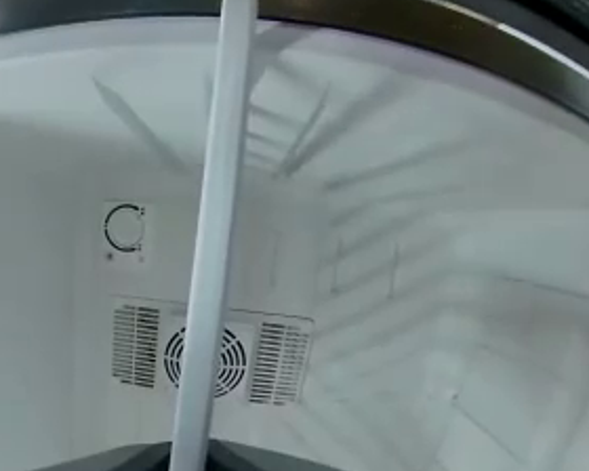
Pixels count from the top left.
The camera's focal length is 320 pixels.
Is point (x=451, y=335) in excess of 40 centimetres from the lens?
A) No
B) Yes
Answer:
A
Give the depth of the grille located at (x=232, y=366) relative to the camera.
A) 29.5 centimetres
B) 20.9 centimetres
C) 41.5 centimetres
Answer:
A
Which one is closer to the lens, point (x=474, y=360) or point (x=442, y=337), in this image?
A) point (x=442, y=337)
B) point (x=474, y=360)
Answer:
B
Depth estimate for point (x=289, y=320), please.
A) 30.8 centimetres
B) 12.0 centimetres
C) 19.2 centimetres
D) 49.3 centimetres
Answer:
A
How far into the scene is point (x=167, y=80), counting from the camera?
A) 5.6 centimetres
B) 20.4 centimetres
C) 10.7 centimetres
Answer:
C
